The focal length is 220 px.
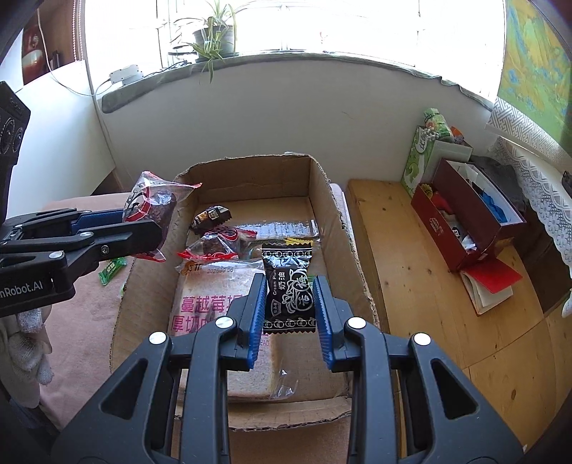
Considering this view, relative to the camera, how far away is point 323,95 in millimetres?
557

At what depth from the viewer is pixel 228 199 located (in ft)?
0.938

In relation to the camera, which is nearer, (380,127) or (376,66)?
(376,66)

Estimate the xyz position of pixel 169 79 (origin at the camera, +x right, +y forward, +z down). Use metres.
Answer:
(-0.361, 0.493, -0.448)

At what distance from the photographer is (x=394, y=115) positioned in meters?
0.582

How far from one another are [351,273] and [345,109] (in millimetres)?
595

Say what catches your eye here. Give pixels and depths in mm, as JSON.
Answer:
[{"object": "black plum candy", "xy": [290, 292], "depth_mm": 108}, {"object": "bread", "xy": [207, 303], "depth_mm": 140}]

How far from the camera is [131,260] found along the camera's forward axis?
0.223 m

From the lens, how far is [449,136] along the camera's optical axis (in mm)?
492

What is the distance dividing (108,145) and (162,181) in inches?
33.62

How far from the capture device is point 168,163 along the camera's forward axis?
2.309ft

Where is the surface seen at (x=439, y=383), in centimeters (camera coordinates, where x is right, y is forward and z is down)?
(5.1, 4.6, 5.3)

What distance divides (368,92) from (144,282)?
27.21 inches

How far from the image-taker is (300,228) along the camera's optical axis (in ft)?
0.810

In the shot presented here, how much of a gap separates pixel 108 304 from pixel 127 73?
824 mm

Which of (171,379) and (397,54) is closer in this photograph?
(171,379)

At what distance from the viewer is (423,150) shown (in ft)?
1.895

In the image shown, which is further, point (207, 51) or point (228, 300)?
point (207, 51)
